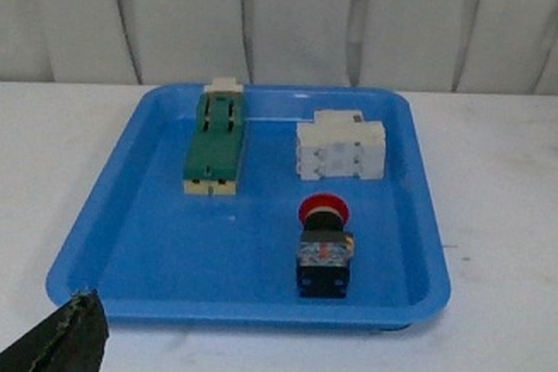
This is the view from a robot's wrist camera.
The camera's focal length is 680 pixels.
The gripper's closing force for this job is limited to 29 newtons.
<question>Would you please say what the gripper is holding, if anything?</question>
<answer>Nothing that can be seen</answer>
<question>How far to the left or right of where the gripper is pointing is the blue tray at pixel column 130, row 251 in centimeters?</question>
<answer>Left 14.0 centimeters</answer>
<question>What's the along-axis gap between the gripper tips and the blue tray at pixel column 130, row 251 in centimeters?</question>
<answer>About 32.7 centimeters</answer>
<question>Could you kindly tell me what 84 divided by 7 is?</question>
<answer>84 divided by 7 is 12.</answer>
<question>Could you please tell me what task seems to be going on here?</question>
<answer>Picking or arranging electrical parts in a tray</answer>
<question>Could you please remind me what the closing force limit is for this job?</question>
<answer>The closing force limit is 29 newtons.</answer>
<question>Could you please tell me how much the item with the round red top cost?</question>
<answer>I'm sorry, but I can't tell its price from the photo.</answer>
